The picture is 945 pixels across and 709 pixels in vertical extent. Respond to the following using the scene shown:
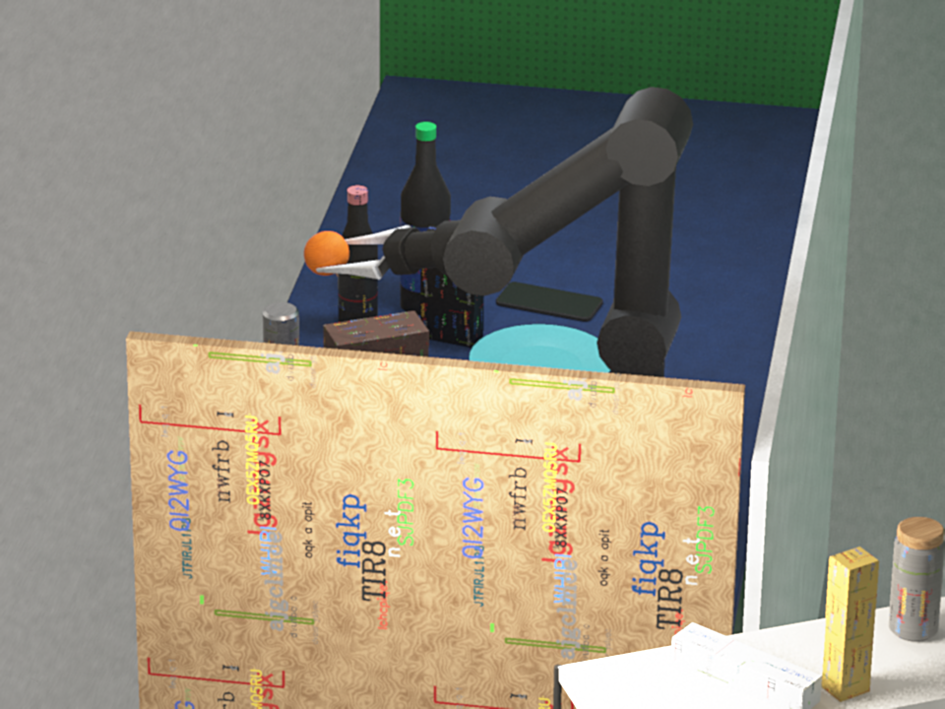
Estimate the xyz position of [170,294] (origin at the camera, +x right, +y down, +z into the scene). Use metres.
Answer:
(-0.614, -0.121, 7.866)

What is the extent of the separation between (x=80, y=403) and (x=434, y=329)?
1.802 meters

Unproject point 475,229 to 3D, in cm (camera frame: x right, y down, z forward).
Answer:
(0.5, -17.0, 528.6)

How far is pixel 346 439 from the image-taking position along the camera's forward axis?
16.151 feet

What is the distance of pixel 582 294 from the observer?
594.2 centimetres

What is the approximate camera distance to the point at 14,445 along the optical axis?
7323 millimetres

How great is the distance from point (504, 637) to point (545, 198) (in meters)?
0.646

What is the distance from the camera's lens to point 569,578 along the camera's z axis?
16.301 ft

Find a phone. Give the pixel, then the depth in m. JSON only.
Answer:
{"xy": [549, 301], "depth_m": 5.921}

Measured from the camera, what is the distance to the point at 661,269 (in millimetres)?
5385

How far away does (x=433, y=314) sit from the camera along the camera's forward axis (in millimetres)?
5803

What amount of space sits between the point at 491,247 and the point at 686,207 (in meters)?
0.997

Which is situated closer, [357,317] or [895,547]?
[895,547]

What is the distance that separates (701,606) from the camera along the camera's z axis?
4956 mm

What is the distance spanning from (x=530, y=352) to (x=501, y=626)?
2.785 feet

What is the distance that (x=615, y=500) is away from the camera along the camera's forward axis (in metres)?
4.902

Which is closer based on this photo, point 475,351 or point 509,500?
point 509,500
